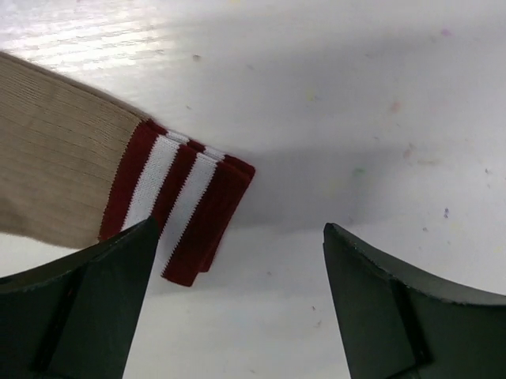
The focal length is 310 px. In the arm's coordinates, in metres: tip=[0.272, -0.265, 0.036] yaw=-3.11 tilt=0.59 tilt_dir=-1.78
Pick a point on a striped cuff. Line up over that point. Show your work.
Striped cuff: at (172, 179)
Going straight down, the gripper lands at: (234, 210)
Offset right in the image ≈ -0.032 m
Offset up in the image ≈ 0.019 m
Image right, in the arm's axes = (cos(yaw), sin(yaw)) = (cos(-3.11), sin(-3.11)) = (-1.000, -0.032)
Image up, in the arm's axes = (-sin(yaw), cos(yaw)) = (0.032, -1.000)
Move = offset right × image right + offset up × image up = -0.032 × (-1.000, -0.032) + 0.019 × (0.032, -1.000) = (0.033, -0.018) m
Target = tip + move = (0.272, -0.265) + (0.033, -0.018) = (0.305, -0.283) m
Distance to move = √(0.033² + (-0.018)²) = 0.038 m
Lined up to begin with (within 0.02 m)? 0.038 ≥ 0.02, so no
